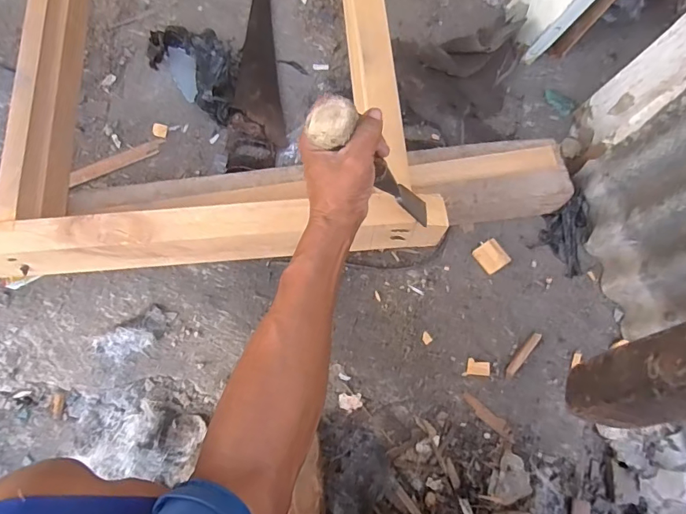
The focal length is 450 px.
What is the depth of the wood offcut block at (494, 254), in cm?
74.6
